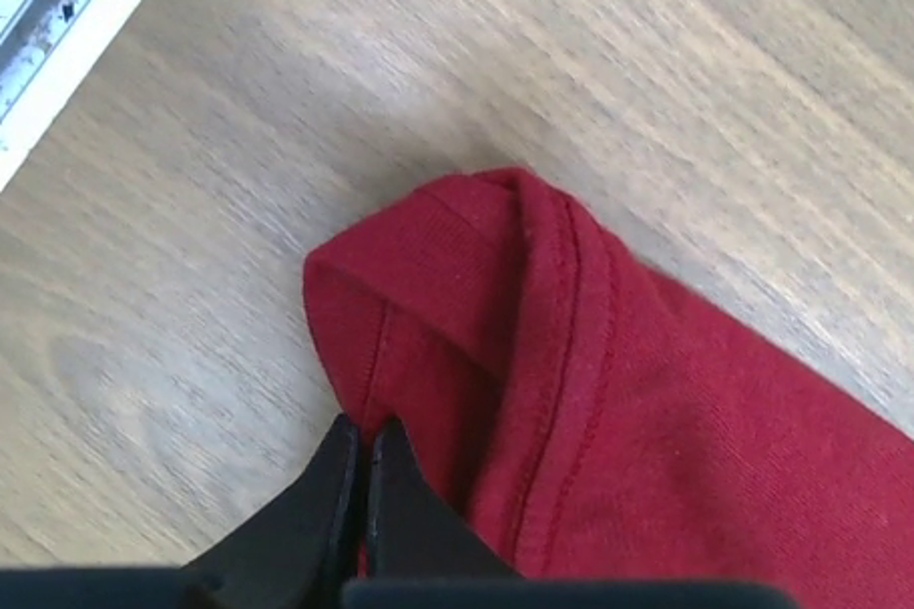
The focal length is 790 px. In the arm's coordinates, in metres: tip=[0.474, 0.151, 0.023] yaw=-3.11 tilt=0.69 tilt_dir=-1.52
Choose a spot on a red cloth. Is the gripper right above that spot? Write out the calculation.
Red cloth: at (619, 433)
Going straight down, the gripper lands at: (370, 429)
Offset right in the image ≈ 0.045 m
Offset up in the image ≈ 0.004 m
Image right, in the arm's axes = (cos(yaw), sin(yaw)) = (cos(-3.11), sin(-3.11)) = (-1.000, -0.032)
Image up, in the arm's axes = (-sin(yaw), cos(yaw)) = (0.032, -1.000)
Move = offset right × image right + offset up × image up = 0.045 × (-1.000, -0.032) + 0.004 × (0.032, -1.000) = (-0.045, -0.005) m
Goal = tip + move = (0.474, 0.151) + (-0.045, -0.005) = (0.429, 0.146) m
Length of the move = √((-0.045)² + (-0.005)²) = 0.045 m
Lined up (within 0.02 m)? 0.045 ≥ 0.02, so no
